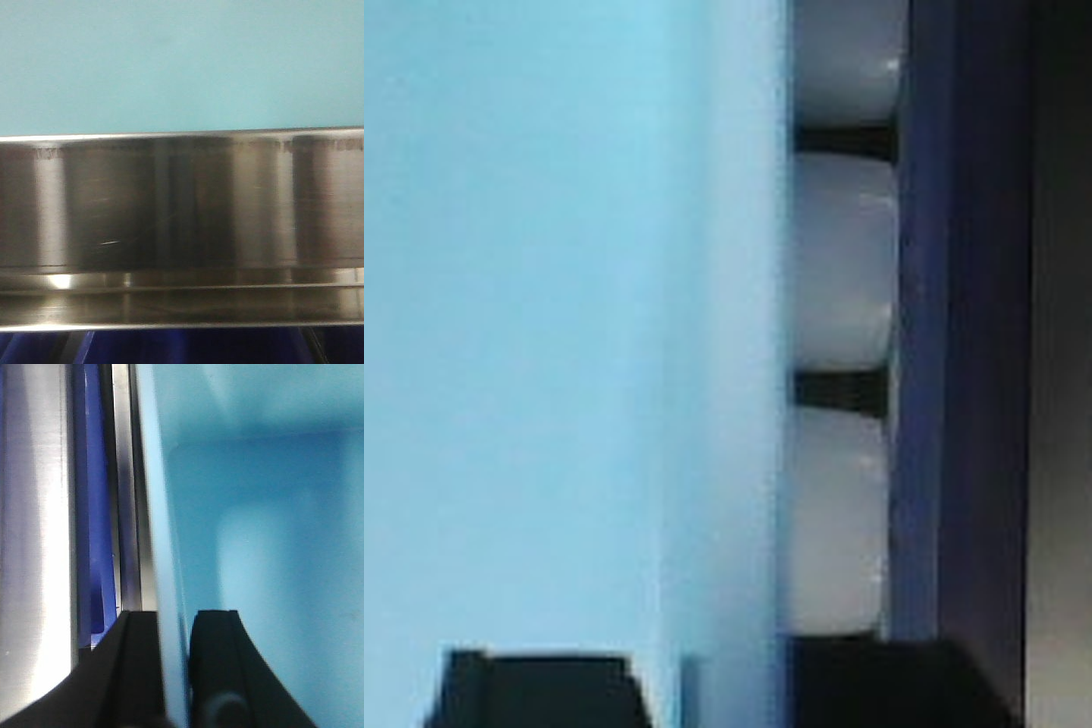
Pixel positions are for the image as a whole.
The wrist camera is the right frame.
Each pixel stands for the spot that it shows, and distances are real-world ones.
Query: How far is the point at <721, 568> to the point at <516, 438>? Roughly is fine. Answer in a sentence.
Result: The distance from the point at <721, 568> to the point at <516, 438> is 120 millimeters.
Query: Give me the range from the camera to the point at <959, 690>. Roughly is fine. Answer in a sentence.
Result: In this image, the depth of the point at <959, 690> is roughly 101 millimeters.
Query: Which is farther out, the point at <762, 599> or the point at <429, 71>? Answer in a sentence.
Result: Of the two, the point at <762, 599> and the point at <429, 71>, the farther is the point at <429, 71>.
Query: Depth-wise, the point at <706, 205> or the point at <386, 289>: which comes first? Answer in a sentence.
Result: From the camera's viewpoint, the closer of the point at <706, 205> and the point at <386, 289> is the point at <706, 205>.
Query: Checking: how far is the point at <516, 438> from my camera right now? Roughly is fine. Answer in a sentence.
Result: Along the camera's viewing axis, the point at <516, 438> is 215 millimeters out.
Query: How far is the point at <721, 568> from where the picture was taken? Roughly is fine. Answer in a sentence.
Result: Measured from the camera, the point at <721, 568> is 98 millimeters away.
